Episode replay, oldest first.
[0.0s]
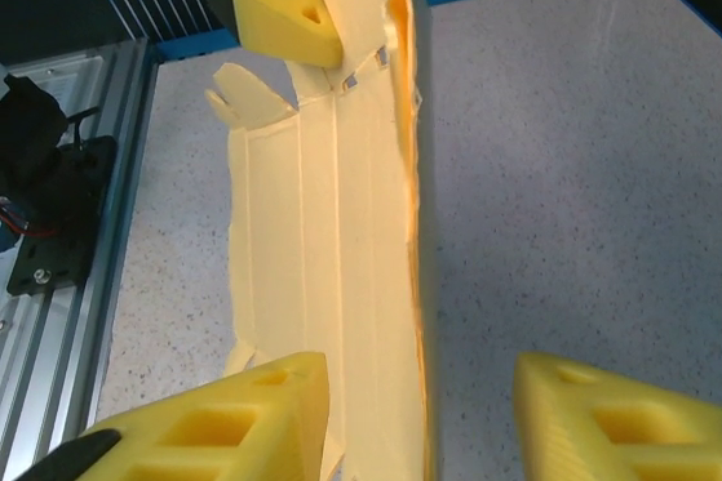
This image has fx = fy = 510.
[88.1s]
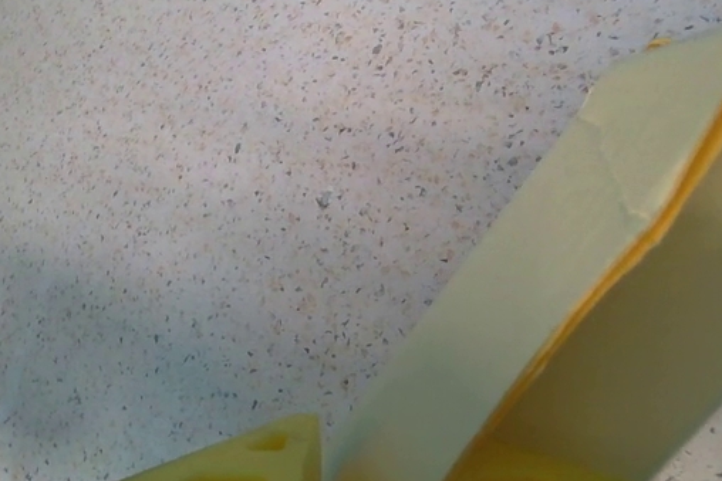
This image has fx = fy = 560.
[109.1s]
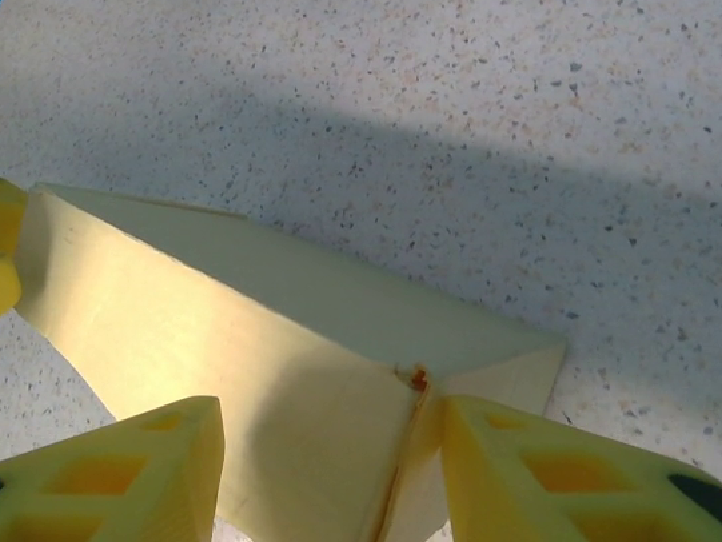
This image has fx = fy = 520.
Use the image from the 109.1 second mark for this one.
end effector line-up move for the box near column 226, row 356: Left by 2 cm; up by 0 cm
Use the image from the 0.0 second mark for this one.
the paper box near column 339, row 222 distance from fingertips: 11 cm
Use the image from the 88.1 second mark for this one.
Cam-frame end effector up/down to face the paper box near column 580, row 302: Up
